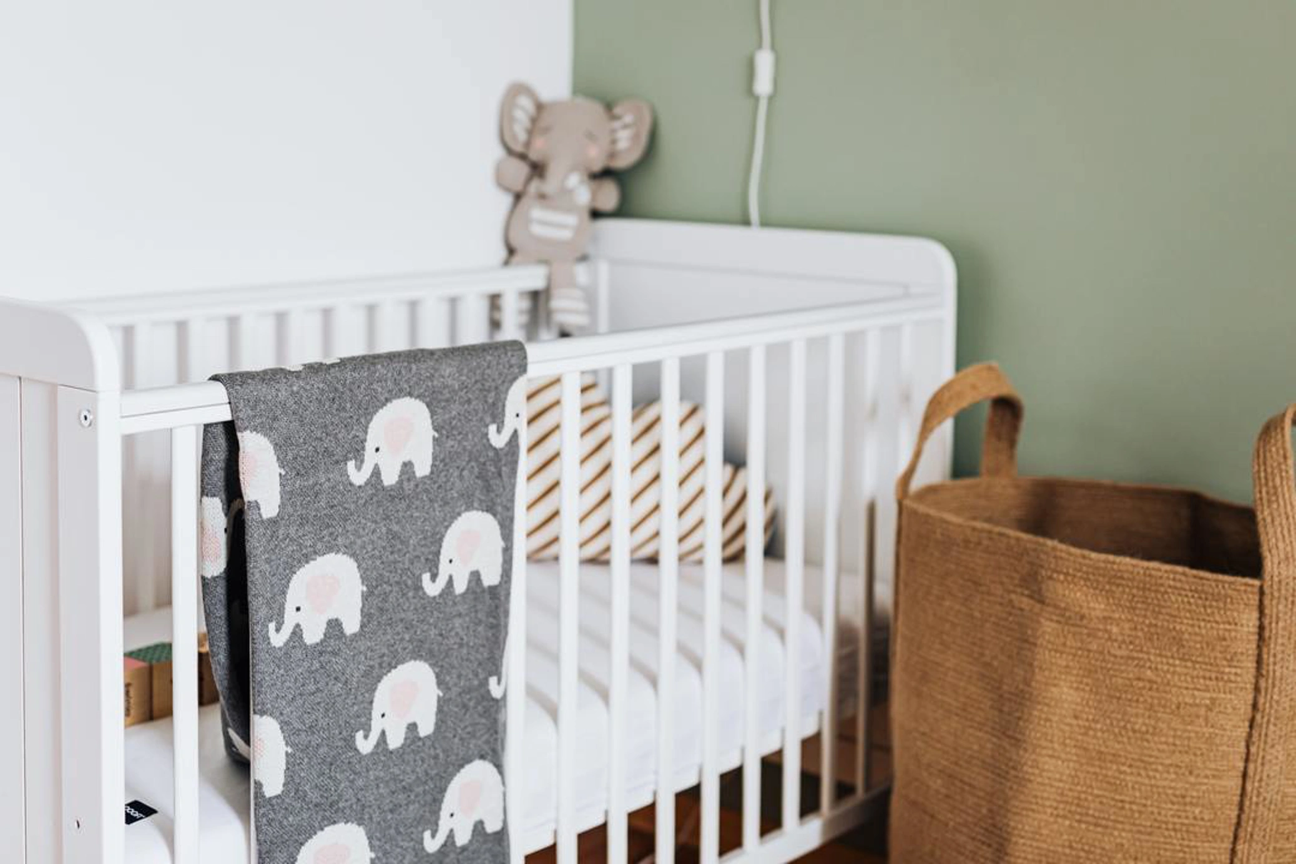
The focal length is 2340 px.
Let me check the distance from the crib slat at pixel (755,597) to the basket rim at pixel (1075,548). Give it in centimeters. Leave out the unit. 35.9
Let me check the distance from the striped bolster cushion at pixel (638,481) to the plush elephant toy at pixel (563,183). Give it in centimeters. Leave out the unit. 47.6
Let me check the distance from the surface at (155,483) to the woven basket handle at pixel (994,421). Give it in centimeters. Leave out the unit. 96.4
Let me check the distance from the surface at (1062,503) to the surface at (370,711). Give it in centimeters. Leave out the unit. 91.8
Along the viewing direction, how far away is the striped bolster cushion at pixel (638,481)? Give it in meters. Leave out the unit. 2.796
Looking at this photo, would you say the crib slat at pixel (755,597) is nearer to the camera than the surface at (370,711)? No.
